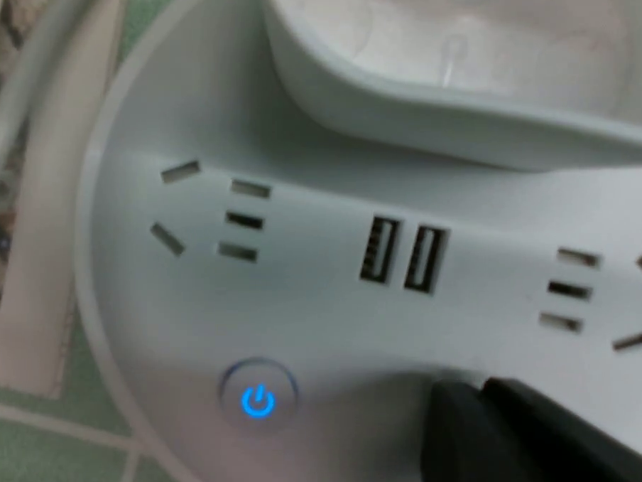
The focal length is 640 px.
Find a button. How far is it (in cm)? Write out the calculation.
Pixel: (259, 393)
Edge pixels: (221, 396), (297, 396)
Size in pixels = 297 − 221 = 76 px
Physical size ≈ 1.5 cm
Distance = focal length × physical size ÷ size in pixels = 640 × 1.5 ÷ 76 = 12.6 cm
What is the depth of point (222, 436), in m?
0.132
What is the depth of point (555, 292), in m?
0.123
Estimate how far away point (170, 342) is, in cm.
13.0
